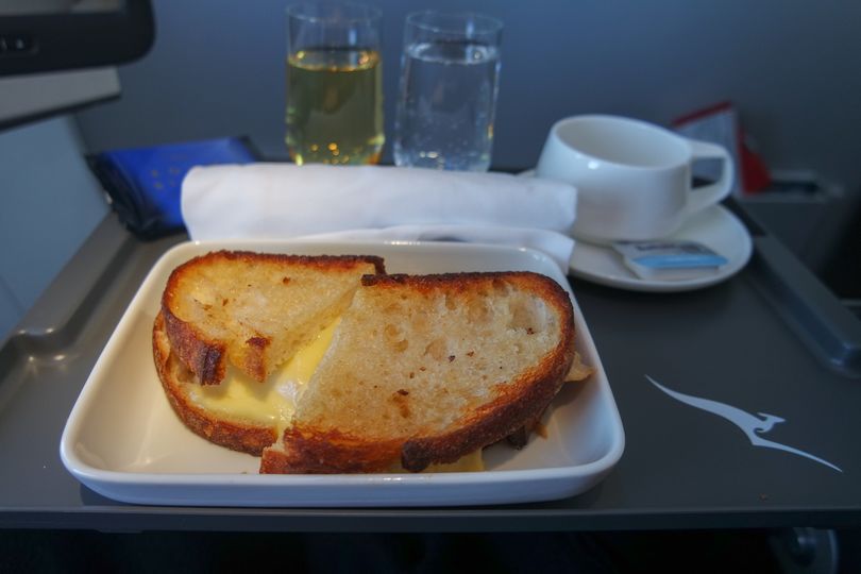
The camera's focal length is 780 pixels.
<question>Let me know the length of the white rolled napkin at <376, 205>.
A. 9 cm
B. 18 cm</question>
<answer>B.</answer>
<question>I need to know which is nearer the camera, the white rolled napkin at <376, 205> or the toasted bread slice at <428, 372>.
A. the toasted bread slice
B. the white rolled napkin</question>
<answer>A.</answer>
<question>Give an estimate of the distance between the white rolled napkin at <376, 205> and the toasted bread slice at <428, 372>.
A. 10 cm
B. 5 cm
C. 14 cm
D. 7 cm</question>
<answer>A.</answer>
